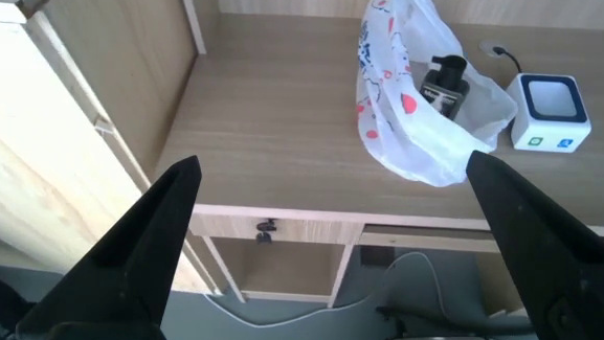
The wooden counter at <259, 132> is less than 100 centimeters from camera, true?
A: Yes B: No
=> A
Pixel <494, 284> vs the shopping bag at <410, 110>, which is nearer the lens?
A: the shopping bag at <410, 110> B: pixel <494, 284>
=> A
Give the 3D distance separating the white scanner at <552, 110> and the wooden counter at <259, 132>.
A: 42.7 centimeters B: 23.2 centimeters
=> A
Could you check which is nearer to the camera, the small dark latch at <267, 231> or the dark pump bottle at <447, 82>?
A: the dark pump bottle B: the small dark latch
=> A
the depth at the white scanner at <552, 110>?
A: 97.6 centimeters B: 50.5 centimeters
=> B
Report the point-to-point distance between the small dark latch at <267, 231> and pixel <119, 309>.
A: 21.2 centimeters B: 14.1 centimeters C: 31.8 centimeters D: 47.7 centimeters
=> D
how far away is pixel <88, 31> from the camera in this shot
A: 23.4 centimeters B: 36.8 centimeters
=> B
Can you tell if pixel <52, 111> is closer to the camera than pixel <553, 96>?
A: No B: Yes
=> B
